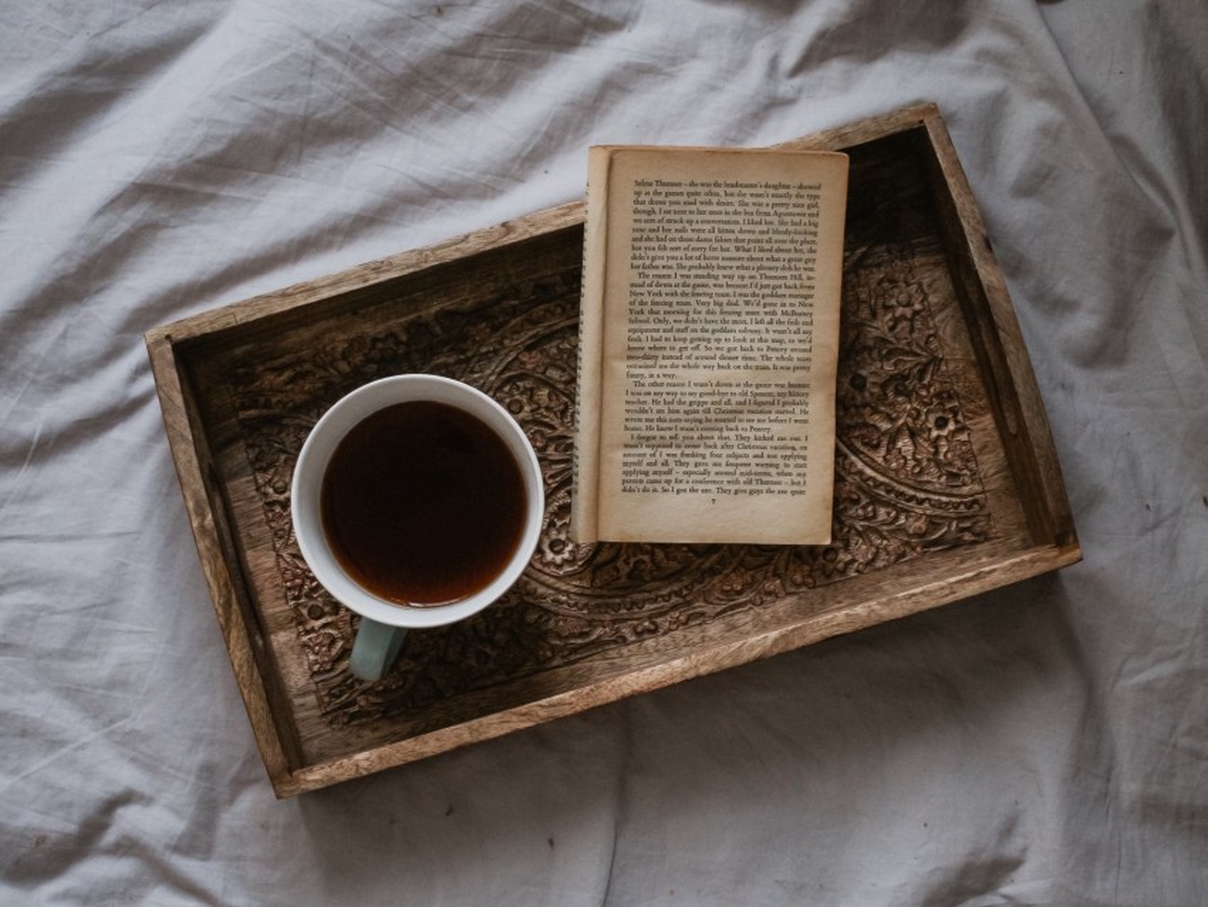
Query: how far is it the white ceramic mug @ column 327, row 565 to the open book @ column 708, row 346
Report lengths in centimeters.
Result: Approx. 19.9 cm.
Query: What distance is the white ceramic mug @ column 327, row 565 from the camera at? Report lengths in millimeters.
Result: Approx. 679 mm.
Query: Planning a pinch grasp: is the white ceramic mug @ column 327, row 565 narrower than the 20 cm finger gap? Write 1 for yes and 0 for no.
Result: 1
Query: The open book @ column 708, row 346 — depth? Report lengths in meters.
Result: Approx. 0.718 m.
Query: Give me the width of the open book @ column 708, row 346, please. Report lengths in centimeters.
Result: Approx. 11.8 cm.
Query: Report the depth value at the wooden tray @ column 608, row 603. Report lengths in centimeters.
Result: Approx. 71.9 cm.
